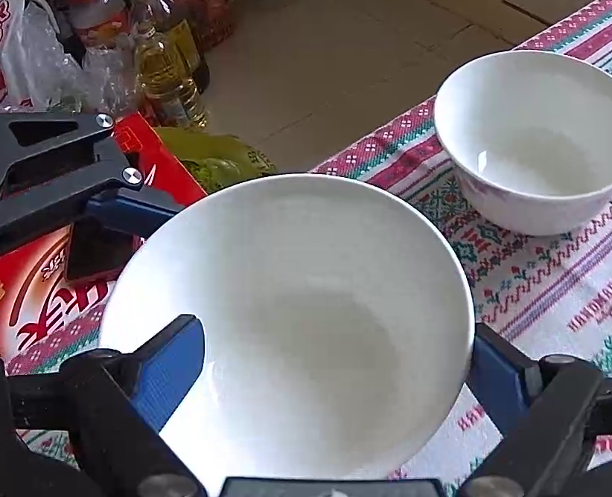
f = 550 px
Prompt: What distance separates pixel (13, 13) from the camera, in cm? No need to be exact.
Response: 93 centimetres

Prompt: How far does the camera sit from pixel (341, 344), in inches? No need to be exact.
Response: 6 inches

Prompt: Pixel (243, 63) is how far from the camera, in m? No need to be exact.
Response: 1.35 metres

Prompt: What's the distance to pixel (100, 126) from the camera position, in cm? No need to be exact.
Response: 19 centimetres

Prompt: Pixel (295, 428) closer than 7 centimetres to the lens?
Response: No

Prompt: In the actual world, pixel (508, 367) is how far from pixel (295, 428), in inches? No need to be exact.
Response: 3 inches

